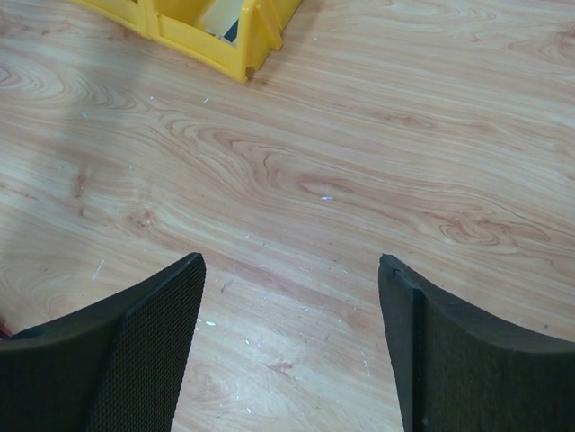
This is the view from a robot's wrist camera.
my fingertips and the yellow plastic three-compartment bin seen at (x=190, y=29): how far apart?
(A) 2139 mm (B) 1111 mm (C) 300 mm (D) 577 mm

C

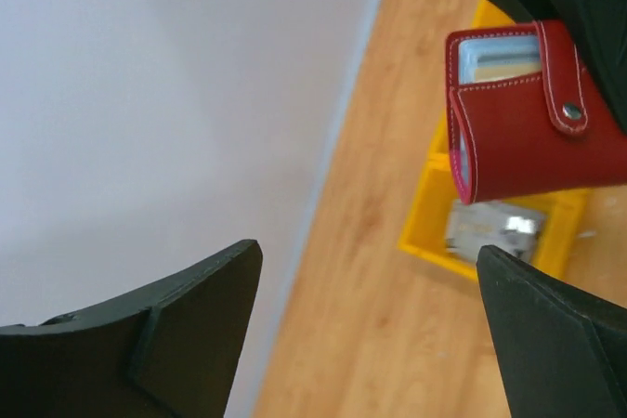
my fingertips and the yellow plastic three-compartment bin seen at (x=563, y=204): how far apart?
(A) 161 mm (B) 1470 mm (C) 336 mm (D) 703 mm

C

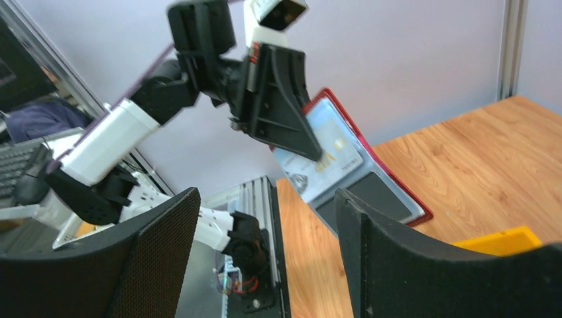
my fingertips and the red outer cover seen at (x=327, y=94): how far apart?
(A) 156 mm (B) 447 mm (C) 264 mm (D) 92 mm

A

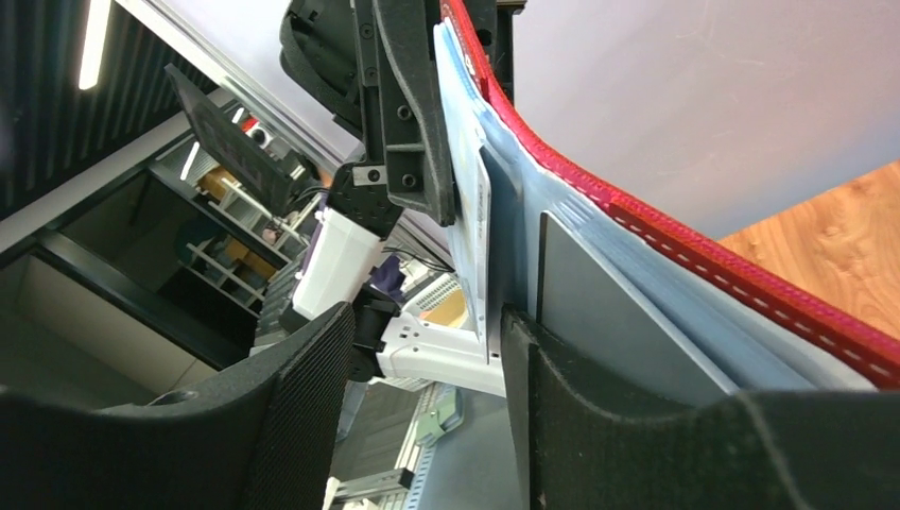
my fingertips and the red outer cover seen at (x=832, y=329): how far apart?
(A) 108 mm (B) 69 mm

A

